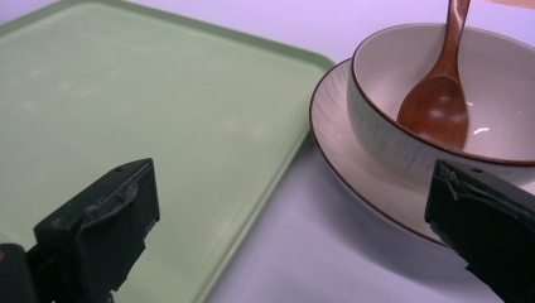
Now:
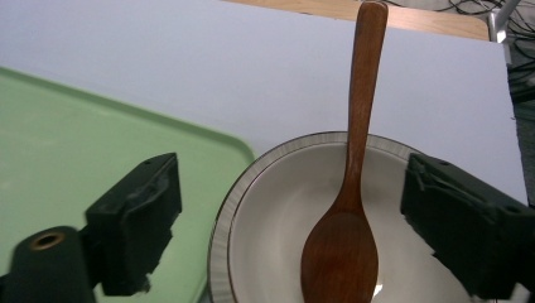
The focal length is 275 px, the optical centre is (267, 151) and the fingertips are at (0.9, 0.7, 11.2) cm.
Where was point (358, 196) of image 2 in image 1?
[457, 63]
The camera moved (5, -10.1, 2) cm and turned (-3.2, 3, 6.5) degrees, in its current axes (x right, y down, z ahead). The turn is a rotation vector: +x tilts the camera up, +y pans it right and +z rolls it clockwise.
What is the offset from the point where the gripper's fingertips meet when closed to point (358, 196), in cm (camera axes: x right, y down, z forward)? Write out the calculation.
Match in image 1: (457, 63)
Lens distortion: small
Without the rotation = (457, 63) rotated by (3.2, -3, -6.5) degrees = (429, 29)
Parallax in y = 29 - 196 = -167 px
Pixels from centre = 29 - 151 = -122 px
Depth = (focal length * move down - pixels from centre * move ahead) / parallax = (275 * (-10.1) - (-122) * 2) / (-167) = (-2777.5 - (-244)) / (-167) = -2533.5 / (-167) = 15.2 cm
Right of the camera = (x - centre x) * depth / focal length = (358 - 267) * 15.2 / 275 = 5.0 cm
Down from the camera = (y - centre y) * depth / focal length = (196 - 151) * 15.2 / 275 = 2.5 cm
Offset = (right, down, depth) - fingertips = (5.0, 2.5, 15.2) - (0.9, 0.7, 11.2) = (4.1, 1.8, 4.0) cm
Between the fingers? no
